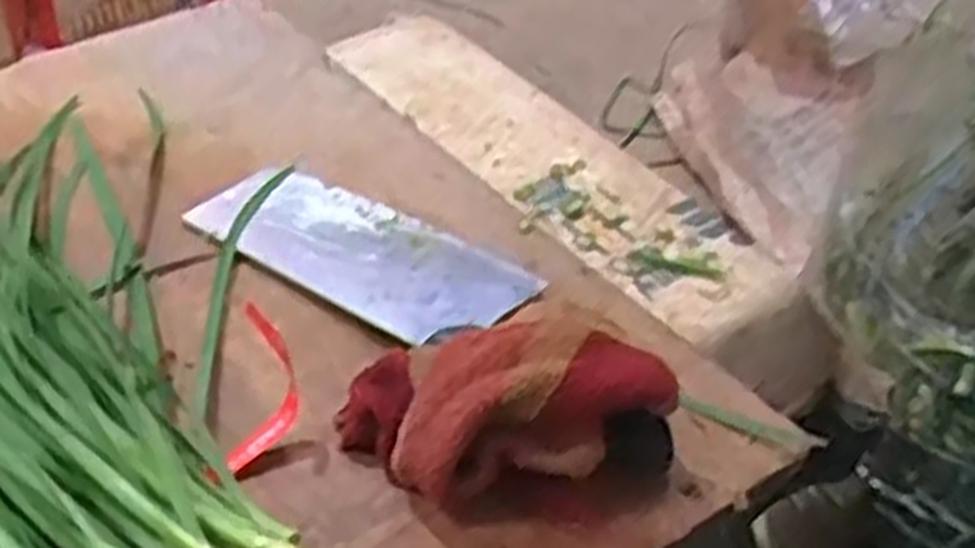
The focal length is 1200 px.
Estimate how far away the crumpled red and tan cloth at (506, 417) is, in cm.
49.3
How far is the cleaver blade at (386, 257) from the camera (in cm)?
61.1
